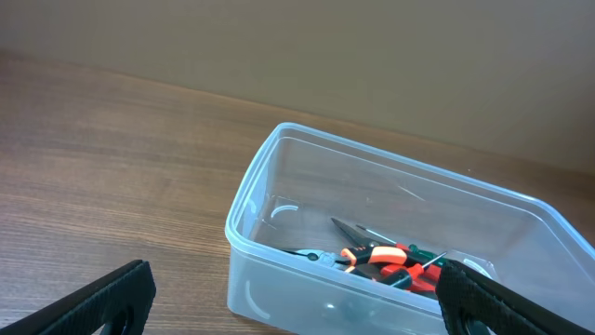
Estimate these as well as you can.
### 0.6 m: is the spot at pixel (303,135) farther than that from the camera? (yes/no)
no

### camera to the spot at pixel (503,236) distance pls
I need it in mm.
roughly 365 mm

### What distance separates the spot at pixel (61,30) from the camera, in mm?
roughly 498 mm

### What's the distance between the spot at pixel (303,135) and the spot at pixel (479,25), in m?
roughly 0.441 m

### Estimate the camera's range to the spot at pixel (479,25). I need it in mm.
roughly 540 mm

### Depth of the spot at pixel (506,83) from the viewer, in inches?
roughly 23.9 in

